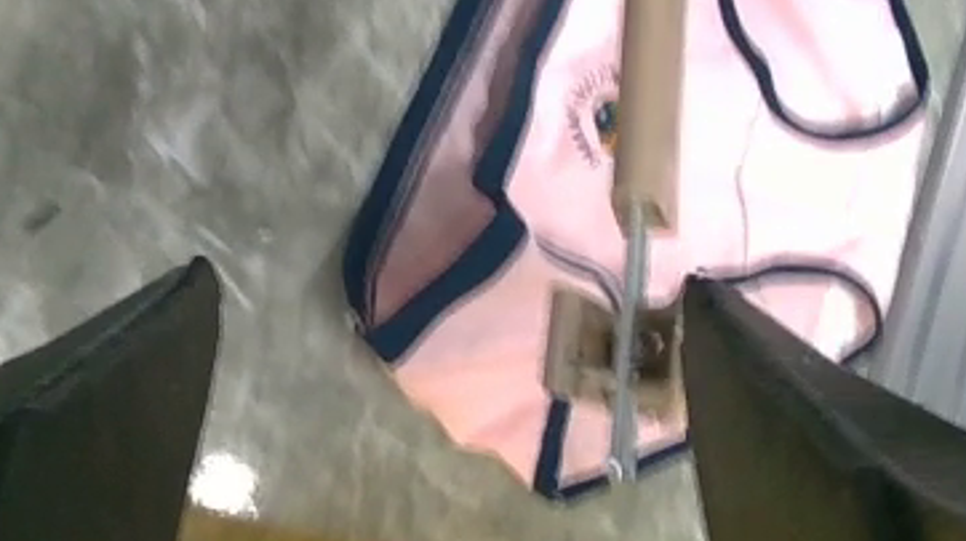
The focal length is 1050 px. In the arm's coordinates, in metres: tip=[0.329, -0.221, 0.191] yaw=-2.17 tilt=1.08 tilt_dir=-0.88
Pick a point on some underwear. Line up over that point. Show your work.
Underwear: at (775, 238)
Where the gripper would land: (196, 300)
Error right in the image ~ 0.219 m
Error up in the image ~ 0.027 m
Image right, in the arm's axes = (cos(yaw), sin(yaw)) = (cos(-2.17), sin(-2.17)) = (-0.564, -0.826)
Image up, in the arm's axes = (-sin(yaw), cos(yaw)) = (0.826, -0.564)
Move = error right * image right + error up * image up = 0.219 * (-0.564, -0.826) + 0.027 * (0.826, -0.564) = (-0.101, -0.196) m
Goal = tip + move = (0.329, -0.221) + (-0.101, -0.196) = (0.228, -0.417) m
Distance to move = sqrt((-0.101)**2 + (-0.196)**2) = 0.220 m
Lined up already (within 0.02 m)? 0.220 >= 0.02, so no
